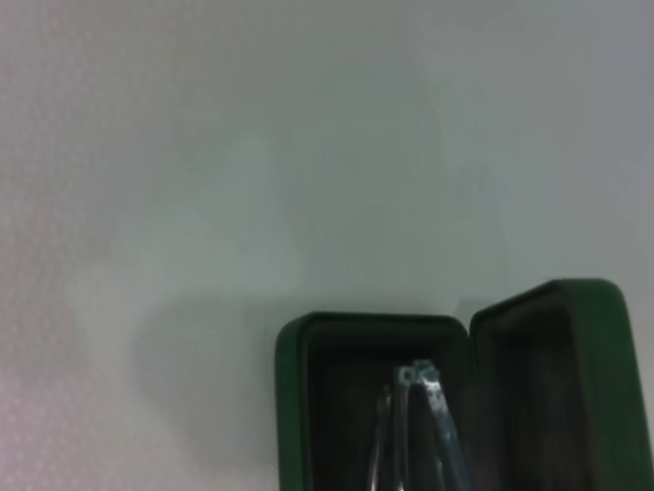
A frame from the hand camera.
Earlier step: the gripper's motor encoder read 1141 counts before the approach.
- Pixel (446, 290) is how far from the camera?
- In this image, the depth of pixel (446, 290) is roughly 0.258 m.
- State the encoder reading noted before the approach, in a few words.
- 1141 counts
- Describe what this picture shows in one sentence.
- An open dark green case with shiny metallic-looking items inside sits on a pale grey surface, with a pinkish speckled area along the left side.
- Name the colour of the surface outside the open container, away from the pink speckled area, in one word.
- Grey
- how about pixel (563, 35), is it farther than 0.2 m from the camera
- Yes.
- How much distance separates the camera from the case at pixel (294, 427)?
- The depth of the case at pixel (294, 427) is 0.206 m.
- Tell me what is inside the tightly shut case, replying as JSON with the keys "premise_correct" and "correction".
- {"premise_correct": false, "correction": "The case is open, not shut, and slender shiny items are visible inside it."}
